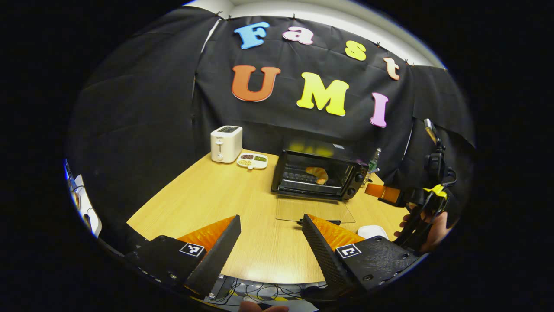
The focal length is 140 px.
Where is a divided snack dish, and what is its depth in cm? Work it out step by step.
Location: (252, 160)
Opposite edges: (237, 160), (267, 162)
Apparent span = sqrt((267 - 237)^2 + (162 - 160)^2) = 30 px
Real span ≈ 14.4 cm
Distance from the camera = focal length * real span / apparent span = 140 * 14.4 / 30 = 67.2 cm
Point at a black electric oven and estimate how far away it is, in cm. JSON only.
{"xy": [318, 173], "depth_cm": 50.7}
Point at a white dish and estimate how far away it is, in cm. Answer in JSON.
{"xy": [372, 232], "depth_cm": 29.8}
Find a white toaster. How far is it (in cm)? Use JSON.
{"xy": [226, 144], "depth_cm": 55.1}
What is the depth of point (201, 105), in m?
0.728
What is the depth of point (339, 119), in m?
0.780
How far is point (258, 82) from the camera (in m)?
0.701
